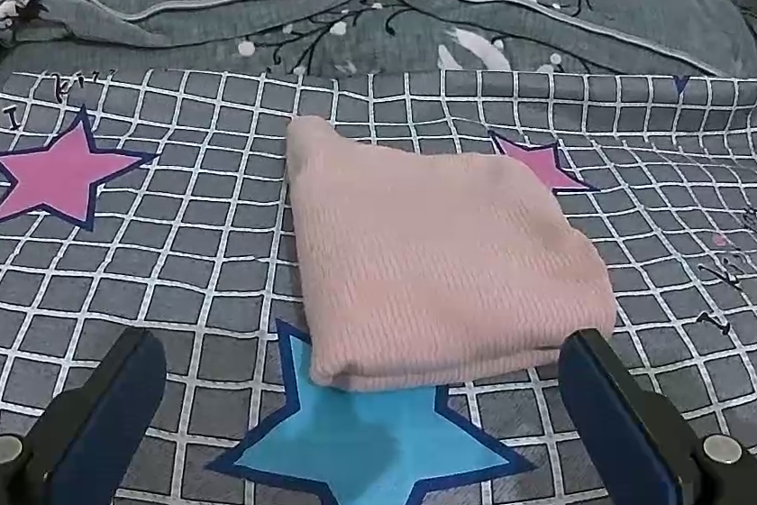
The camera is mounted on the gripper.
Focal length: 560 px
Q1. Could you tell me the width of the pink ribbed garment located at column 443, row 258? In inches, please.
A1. Roughly 7.3 in.

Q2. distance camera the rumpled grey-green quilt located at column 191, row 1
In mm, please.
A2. I'd estimate 611 mm.

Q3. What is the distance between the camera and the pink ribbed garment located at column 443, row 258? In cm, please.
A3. The pink ribbed garment located at column 443, row 258 sits about 33.8 cm away.

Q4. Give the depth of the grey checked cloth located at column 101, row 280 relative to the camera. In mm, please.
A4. Approximately 365 mm.

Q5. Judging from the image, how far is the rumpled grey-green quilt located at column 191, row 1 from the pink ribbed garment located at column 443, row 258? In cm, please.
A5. ~45.5 cm

